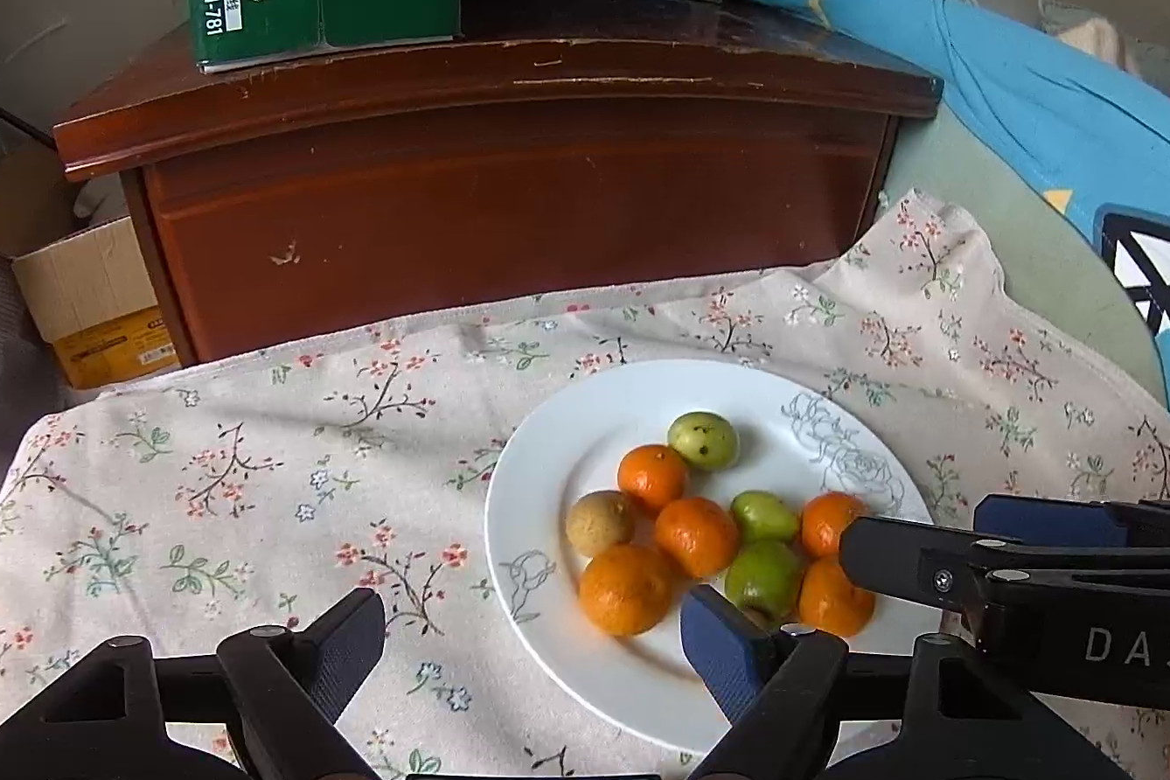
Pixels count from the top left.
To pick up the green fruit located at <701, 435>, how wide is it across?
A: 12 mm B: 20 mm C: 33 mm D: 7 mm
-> C: 33 mm
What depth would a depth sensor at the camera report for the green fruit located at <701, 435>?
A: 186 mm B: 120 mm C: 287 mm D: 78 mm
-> C: 287 mm
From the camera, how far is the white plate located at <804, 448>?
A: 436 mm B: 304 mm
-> B: 304 mm
